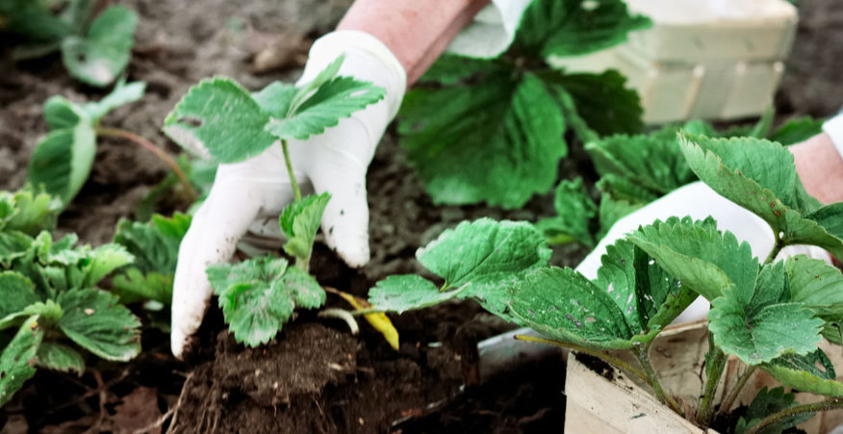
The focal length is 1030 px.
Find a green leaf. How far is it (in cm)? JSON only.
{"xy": [485, 140], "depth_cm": 76.3}
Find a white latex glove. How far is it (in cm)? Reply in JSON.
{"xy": [271, 184], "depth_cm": 59.4}
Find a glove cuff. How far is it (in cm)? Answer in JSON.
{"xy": [360, 63], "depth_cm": 62.4}
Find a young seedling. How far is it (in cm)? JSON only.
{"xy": [247, 138], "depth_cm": 53.1}
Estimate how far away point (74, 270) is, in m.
0.579
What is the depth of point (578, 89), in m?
0.777
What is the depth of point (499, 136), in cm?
76.4
